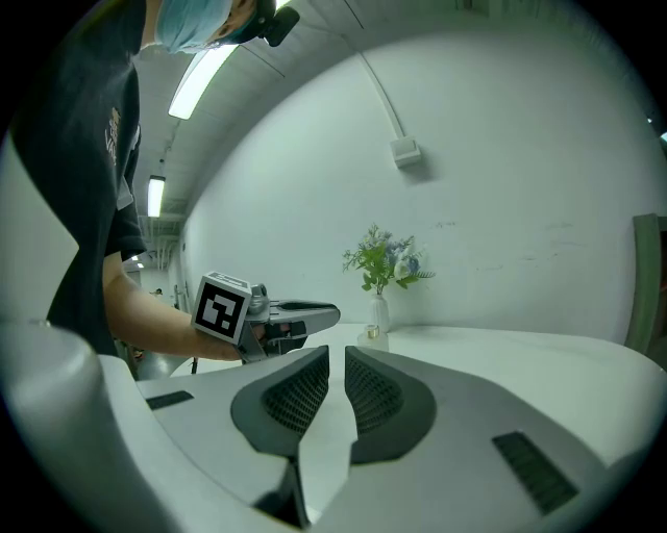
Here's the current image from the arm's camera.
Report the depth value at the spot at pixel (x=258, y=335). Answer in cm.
18.2 centimetres
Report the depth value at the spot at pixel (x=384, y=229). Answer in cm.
55.1 centimetres
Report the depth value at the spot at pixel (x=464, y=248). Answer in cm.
41.7 centimetres
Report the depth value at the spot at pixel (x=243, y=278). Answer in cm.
110.7 centimetres
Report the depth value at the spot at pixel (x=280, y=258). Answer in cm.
85.7 centimetres
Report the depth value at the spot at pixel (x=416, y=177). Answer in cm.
47.5 centimetres
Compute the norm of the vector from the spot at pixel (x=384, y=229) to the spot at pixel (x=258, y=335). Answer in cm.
51.2 centimetres
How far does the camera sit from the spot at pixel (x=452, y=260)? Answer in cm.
43.8 centimetres
